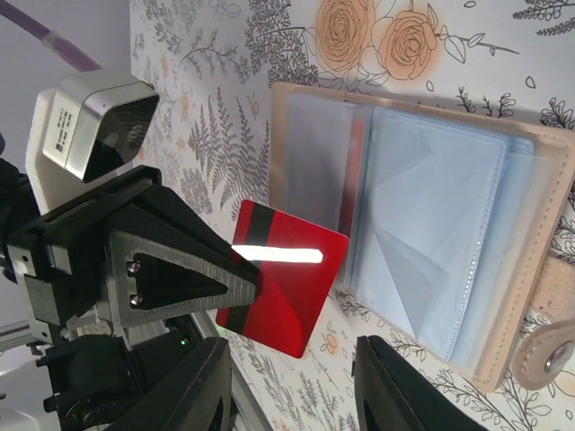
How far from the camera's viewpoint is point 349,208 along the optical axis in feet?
0.617

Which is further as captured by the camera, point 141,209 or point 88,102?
point 141,209

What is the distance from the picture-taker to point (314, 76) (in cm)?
20.6

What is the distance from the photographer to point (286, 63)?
0.224m

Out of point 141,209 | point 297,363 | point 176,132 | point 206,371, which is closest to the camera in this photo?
point 206,371

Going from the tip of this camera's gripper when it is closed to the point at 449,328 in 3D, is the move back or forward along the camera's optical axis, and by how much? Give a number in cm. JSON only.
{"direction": "forward", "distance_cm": 6.2}

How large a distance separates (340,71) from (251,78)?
8.7 cm

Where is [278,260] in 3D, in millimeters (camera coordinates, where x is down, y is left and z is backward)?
(22, 4, -191)

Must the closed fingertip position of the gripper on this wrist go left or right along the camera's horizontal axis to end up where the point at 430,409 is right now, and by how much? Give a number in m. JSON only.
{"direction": "right", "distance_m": 0.019}

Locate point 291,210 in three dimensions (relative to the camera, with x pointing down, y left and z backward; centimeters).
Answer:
(-0.3, -0.2, -23.2)

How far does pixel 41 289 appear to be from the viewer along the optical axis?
17.5 centimetres

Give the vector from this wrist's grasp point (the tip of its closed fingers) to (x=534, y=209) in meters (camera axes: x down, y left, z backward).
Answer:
(-0.037, -0.079, -0.031)

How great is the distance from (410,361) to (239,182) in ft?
0.580

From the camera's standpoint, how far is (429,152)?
14.8 centimetres

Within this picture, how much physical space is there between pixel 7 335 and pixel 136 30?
586mm

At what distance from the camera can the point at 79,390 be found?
0.359 meters

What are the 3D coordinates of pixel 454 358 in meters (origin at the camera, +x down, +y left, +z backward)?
(0.060, -0.069, -0.159)

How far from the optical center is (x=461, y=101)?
0.470 ft

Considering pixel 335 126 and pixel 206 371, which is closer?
pixel 206 371

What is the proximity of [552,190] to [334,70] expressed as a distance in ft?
0.375

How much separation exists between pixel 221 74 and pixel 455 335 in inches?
9.31

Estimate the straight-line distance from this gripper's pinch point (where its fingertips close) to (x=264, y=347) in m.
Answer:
0.237

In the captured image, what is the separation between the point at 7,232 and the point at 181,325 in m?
0.283

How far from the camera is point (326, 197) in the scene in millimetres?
201

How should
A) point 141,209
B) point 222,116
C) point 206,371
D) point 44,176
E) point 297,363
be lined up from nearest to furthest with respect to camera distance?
1. point 206,371
2. point 44,176
3. point 141,209
4. point 297,363
5. point 222,116

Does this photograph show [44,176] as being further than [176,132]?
No

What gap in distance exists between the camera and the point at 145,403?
61mm
